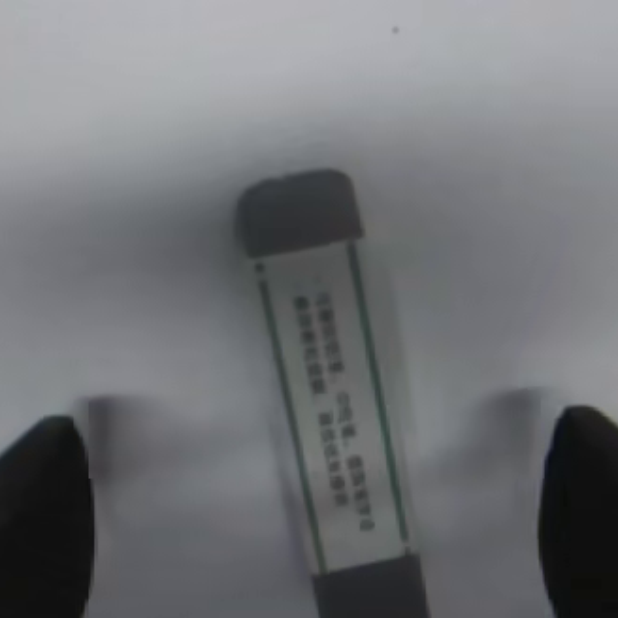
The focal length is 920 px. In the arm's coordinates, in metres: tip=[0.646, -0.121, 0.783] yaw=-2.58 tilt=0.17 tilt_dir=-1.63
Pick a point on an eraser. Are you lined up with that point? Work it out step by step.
Eraser: at (334, 458)
Spot straight below the gripper: (324, 487)
Error right in the image ≈ 0.000 m
Error up in the image ≈ 0.004 m
Image right, in the arm's axes = (cos(yaw), sin(yaw)) = (cos(-2.58), sin(-2.58)) = (-0.846, -0.533)
Image up, in the arm's axes = (-sin(yaw), cos(yaw)) = (0.533, -0.846)
Move = error right × image right + error up × image up = 0.000 × (-0.846, -0.533) + 0.004 × (0.533, -0.846) = (0.002, -0.003) m
New position = tip + move = (0.646, -0.121) + (0.002, -0.003) = (0.648, -0.124) m
Length of the move = √(0.002² + (-0.003)²) = 0.004 m
Lined up (within 0.02 m)? 0.004 < 0.02, so yes
